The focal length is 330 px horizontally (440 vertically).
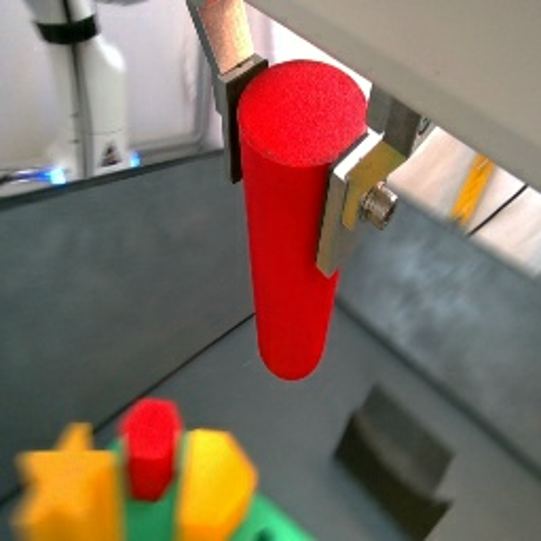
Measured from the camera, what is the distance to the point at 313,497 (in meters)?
0.39

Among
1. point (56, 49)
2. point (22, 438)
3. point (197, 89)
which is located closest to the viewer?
point (22, 438)

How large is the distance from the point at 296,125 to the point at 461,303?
56.0cm

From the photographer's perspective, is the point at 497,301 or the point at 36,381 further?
the point at 497,301

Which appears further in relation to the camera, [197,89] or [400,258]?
[197,89]

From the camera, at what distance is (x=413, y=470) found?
1.429 feet

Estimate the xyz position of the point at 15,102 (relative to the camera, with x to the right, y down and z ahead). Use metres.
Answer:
(-0.531, -0.274, 0.701)

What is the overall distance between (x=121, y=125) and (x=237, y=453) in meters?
0.48

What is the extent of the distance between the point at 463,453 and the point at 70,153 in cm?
71.7

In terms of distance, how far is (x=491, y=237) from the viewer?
2.131ft

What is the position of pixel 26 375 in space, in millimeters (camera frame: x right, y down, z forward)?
(-249, 80, 343)

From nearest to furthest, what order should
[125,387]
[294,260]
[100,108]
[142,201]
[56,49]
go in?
[294,260] < [125,387] < [142,201] < [56,49] < [100,108]

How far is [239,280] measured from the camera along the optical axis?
55.0 centimetres

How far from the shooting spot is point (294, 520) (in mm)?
371

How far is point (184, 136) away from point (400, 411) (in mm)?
895

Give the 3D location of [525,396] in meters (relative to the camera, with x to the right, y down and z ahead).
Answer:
(0.404, 0.143, 0.507)

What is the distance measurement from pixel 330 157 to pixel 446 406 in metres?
0.54

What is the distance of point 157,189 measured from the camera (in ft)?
1.53

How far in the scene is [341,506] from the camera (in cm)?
39.2

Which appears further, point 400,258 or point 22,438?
point 400,258

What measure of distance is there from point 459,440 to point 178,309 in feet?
1.45

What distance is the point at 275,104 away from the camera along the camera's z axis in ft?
0.42

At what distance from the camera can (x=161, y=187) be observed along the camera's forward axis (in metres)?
0.47
